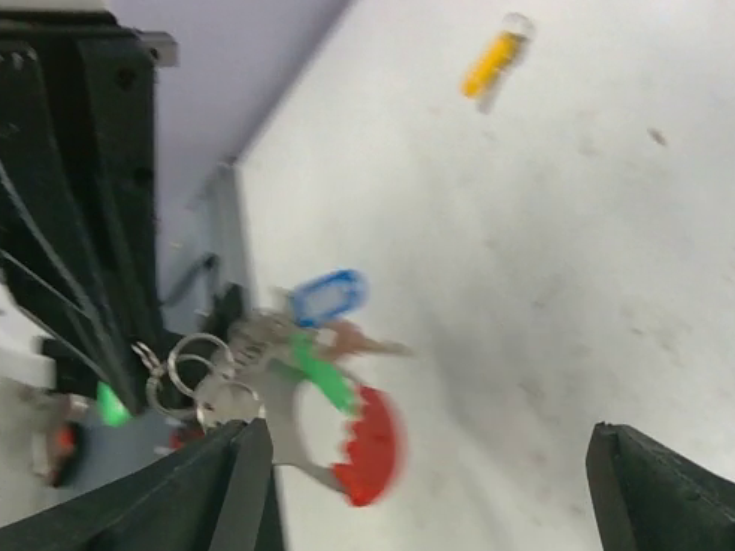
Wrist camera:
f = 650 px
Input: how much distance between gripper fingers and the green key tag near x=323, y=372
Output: 11.8 cm
